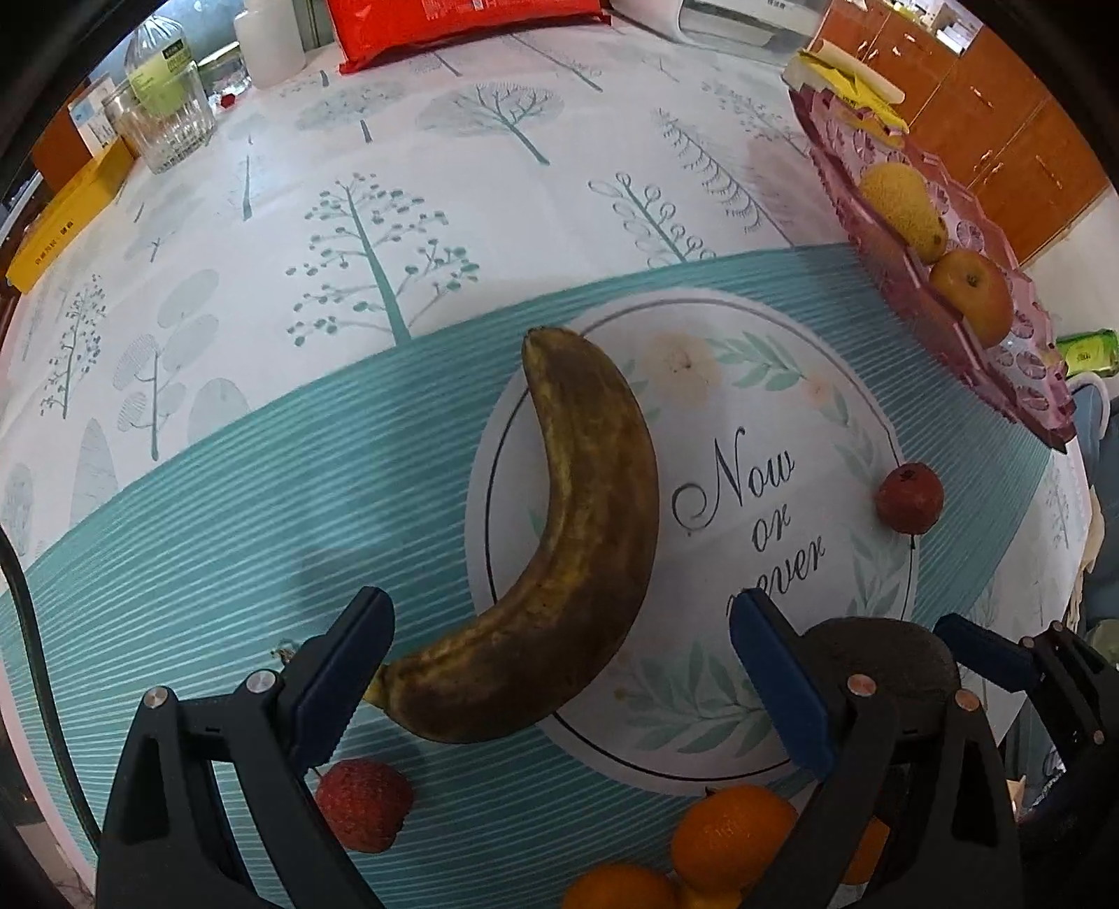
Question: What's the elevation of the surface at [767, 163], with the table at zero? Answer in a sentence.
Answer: Measured up from the table, the surface at [767, 163] is at 0.0 cm.

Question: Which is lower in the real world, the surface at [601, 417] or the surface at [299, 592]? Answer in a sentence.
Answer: Of the surface at [601, 417] and the surface at [299, 592], the surface at [299, 592] is lower.

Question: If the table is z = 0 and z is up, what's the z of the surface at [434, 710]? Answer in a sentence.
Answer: Relative to the table, the height of the surface at [434, 710] is 2.3 cm.

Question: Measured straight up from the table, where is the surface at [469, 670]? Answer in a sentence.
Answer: Relative to the table, the height of the surface at [469, 670] is 2.6 cm.

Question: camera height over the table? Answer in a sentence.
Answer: The camera is 13.6 cm above the table.

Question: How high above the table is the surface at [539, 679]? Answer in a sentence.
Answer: Measured up from the table, the surface at [539, 679] is at 2.7 cm.

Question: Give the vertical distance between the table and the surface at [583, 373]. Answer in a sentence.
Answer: Relative to the table, the height of the surface at [583, 373] is 2.5 cm.

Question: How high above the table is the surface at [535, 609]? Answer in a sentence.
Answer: The surface at [535, 609] is 2.8 cm above the table.

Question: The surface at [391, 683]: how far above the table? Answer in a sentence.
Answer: Relative to the table, the height of the surface at [391, 683] is 1.9 cm.

